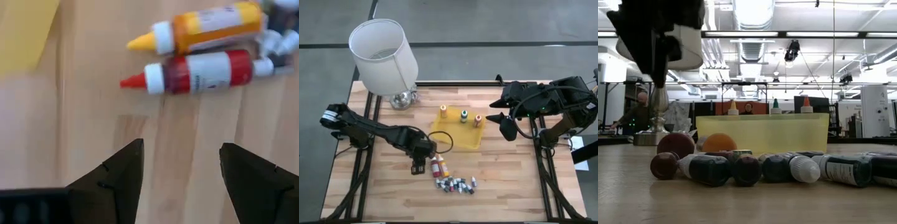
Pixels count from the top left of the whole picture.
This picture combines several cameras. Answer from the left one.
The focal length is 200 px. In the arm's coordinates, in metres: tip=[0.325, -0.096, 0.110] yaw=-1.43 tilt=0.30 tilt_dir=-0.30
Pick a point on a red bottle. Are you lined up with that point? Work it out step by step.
Red bottle: pixel (205, 71)
Where the gripper would land: (163, 125)
Offset right in the picture ≈ 0.032 m
Offset up in the picture ≈ 0.051 m
Picture right, in the arm's axes = (cos(yaw), sin(yaw)) = (cos(-1.43), sin(-1.43)) = (0.140, -0.990)
Picture up, in the arm's axes = (-sin(yaw), cos(yaw)) = (0.990, 0.140)
Move = offset right × picture right + offset up × picture up = 0.032 × (0.140, -0.990) + 0.051 × (0.990, 0.140) = (0.055, -0.025) m
Target = tip + move = (0.325, -0.096) + (0.055, -0.025) = (0.380, -0.121) m
Distance to move = √(0.055² + (-0.025)²) = 0.060 m
Lined up (within 0.02 m)? 0.060 ≥ 0.02, so no
